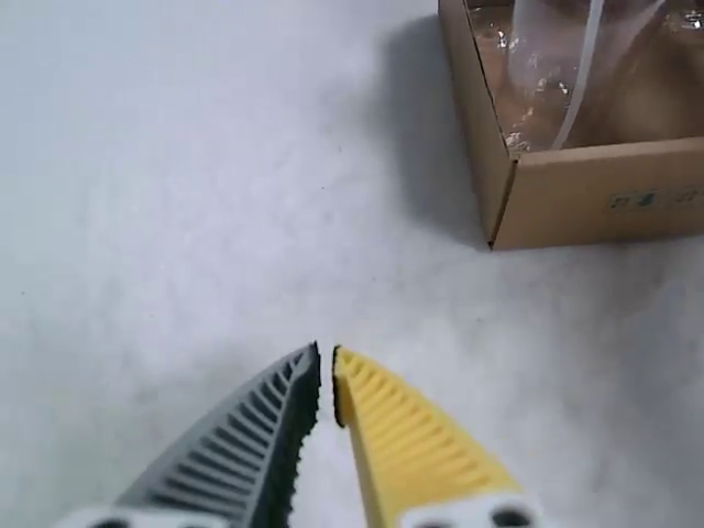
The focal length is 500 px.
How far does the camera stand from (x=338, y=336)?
19.2 cm

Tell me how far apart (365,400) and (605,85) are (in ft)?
0.647

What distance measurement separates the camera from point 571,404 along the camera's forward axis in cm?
17.0

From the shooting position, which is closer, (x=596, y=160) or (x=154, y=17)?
(x=596, y=160)

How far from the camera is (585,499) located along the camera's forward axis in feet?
0.512

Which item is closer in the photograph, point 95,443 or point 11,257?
point 95,443

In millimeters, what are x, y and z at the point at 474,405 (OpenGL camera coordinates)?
(42, -48, -174)

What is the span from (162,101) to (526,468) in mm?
248

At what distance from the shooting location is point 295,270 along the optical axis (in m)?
0.209

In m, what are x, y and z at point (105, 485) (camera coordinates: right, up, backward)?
(-0.087, -0.077, -0.175)

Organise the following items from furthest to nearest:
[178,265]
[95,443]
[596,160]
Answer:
[178,265], [95,443], [596,160]

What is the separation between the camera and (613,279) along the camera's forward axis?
19.0 centimetres

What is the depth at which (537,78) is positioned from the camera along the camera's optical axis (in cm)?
23.6

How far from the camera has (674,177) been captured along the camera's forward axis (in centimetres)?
16.4

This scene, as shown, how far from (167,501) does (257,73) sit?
242 mm

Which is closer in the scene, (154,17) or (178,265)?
(178,265)

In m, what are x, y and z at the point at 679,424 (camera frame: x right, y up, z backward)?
(0.107, -0.052, -0.163)

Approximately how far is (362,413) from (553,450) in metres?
0.092

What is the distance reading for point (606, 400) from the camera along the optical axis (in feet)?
0.556

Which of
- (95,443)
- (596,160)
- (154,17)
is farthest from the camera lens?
(154,17)

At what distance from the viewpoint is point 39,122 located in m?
0.273

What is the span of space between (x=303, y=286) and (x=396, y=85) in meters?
0.122

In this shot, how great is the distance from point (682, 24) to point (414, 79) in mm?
138
